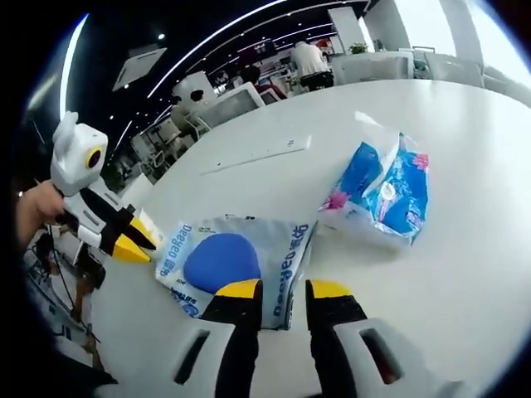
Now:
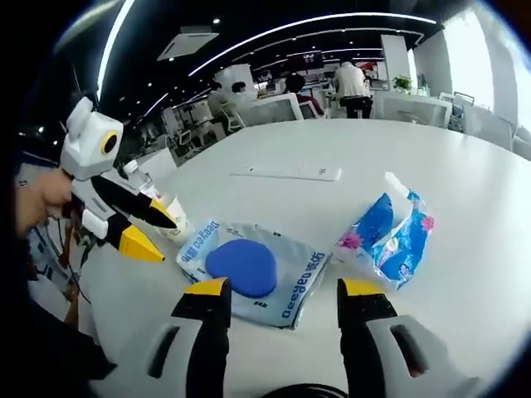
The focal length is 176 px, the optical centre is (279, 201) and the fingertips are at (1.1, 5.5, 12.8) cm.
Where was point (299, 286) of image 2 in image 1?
[285, 271]
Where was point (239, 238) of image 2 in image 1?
[211, 234]
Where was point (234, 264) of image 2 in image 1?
[211, 265]
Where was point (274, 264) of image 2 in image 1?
[253, 253]
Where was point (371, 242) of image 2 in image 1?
[359, 191]
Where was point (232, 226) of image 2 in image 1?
[203, 224]
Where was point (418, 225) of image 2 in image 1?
[411, 166]
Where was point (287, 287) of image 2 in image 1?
[273, 276]
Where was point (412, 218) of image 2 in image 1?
[401, 158]
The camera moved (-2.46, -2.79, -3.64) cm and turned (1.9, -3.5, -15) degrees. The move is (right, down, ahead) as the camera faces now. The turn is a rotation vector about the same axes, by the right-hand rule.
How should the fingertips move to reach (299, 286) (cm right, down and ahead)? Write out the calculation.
Same point in image 1: (285, 271)
Lens distortion: too large to triangulate
Depth by eye ≈ 18.4 cm
Right of the camera ≈ 2.3 cm
Down from the camera ≈ 9.7 cm
From the fingertips = (right, down, depth) − fingertips = (2.3, 9.7, 18.4) − (1.1, 5.5, 12.8) = (1.2, 4.2, 5.6) cm
Would closing now pinch that exact spot? no
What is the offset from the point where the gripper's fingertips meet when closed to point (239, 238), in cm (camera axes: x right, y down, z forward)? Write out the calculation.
Same point in image 1: (211, 234)
Lens distortion: too large to triangulate
Depth by eye ≈ 26.4 cm
Right of the camera ≈ -6.3 cm
Down from the camera ≈ 5.7 cm
From the fingertips = (right, down, depth) − fingertips = (-6.3, 5.7, 26.4) − (1.1, 5.5, 12.8) = (-7.4, 0.2, 13.6) cm
Would closing now pinch that exact spot? no
